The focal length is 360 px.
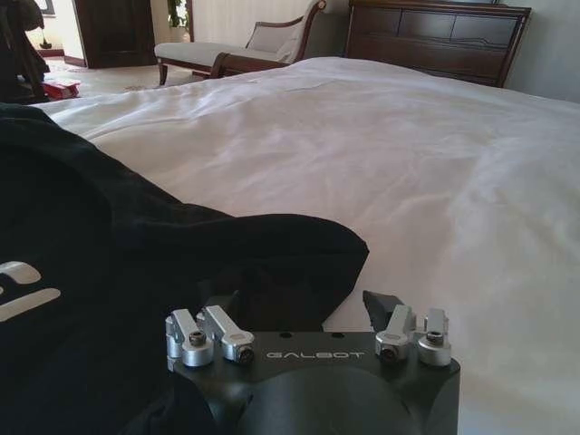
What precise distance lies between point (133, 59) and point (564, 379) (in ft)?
17.07

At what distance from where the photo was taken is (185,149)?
426 millimetres

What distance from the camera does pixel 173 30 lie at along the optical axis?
4.73 m

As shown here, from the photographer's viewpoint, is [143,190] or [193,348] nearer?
[193,348]

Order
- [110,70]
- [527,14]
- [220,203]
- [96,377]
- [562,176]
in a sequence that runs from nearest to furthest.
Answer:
[96,377], [220,203], [562,176], [527,14], [110,70]

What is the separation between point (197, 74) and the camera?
3.86m

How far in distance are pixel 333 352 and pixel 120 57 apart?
16.804 ft

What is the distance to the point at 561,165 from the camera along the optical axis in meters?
0.42

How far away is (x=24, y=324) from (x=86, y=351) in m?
0.04

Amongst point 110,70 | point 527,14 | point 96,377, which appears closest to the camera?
point 96,377

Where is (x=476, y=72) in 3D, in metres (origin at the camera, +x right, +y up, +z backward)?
(1.250, 0.968, -2.307)

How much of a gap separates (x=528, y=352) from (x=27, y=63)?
11.858 feet

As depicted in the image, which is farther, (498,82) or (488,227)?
(498,82)

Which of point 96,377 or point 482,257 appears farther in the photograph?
point 482,257

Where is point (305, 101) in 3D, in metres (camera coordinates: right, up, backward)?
(0.038, 0.225, -0.668)

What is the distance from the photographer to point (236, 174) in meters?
0.38

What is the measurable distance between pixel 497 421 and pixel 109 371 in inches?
7.78

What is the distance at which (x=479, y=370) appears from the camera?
0.20m

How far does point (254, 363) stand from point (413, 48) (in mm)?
2796

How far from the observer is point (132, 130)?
0.44m

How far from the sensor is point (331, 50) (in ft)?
9.56

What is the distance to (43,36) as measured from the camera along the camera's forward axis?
4.01 m

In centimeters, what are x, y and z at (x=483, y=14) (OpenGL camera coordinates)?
(122.4, 127.8, -217.3)
